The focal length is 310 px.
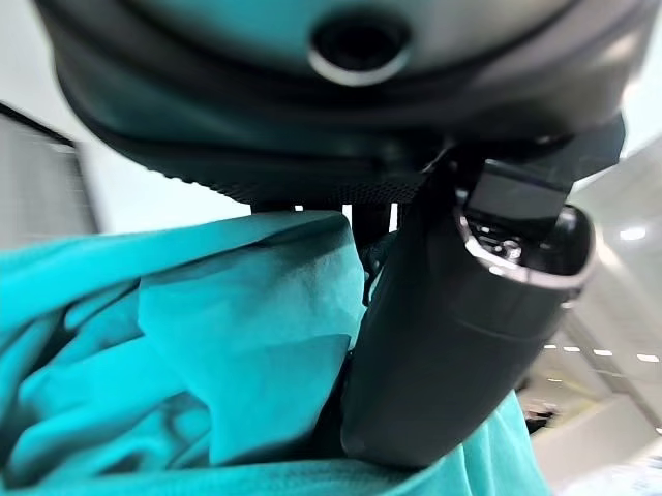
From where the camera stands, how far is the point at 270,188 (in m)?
0.082

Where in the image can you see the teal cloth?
[187, 352]

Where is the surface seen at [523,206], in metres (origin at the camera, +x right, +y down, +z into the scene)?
(0.034, -0.010, 0.061)

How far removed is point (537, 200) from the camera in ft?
0.198

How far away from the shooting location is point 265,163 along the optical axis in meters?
0.066

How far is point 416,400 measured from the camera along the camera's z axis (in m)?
0.074

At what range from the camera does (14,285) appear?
3.23 inches

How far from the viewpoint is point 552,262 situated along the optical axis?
0.197 feet

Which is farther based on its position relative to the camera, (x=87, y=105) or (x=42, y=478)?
(x=42, y=478)

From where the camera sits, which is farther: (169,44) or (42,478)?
(42,478)

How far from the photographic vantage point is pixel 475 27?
4.3cm

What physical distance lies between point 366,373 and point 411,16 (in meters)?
0.071

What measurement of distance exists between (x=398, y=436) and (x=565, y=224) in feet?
0.206

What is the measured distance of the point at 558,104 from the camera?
0.171 ft

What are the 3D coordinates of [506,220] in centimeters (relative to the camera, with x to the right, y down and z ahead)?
(3.1, -0.8, 6.1)

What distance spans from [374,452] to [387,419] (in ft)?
0.036
